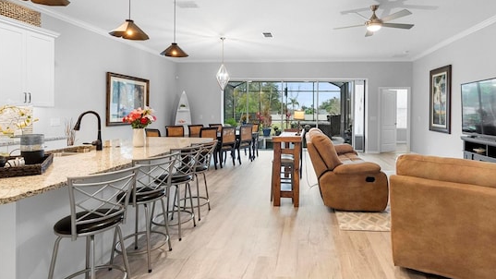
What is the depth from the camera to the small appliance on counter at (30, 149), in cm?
191.9
